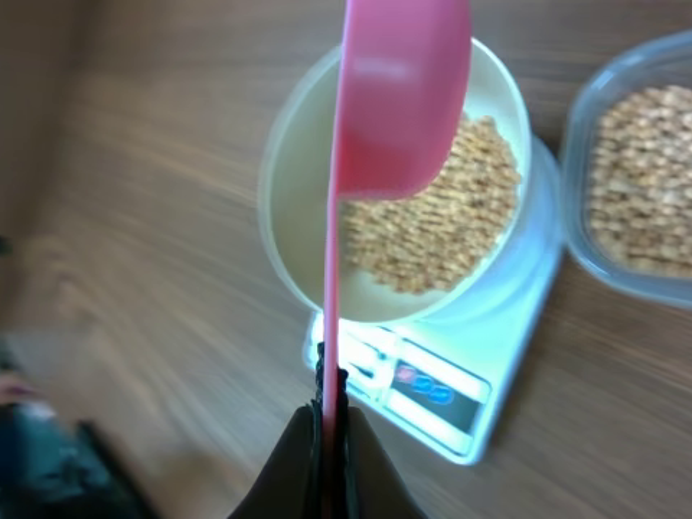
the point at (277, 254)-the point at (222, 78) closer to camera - the point at (277, 254)
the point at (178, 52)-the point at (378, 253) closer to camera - the point at (378, 253)
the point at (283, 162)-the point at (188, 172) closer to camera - the point at (283, 162)
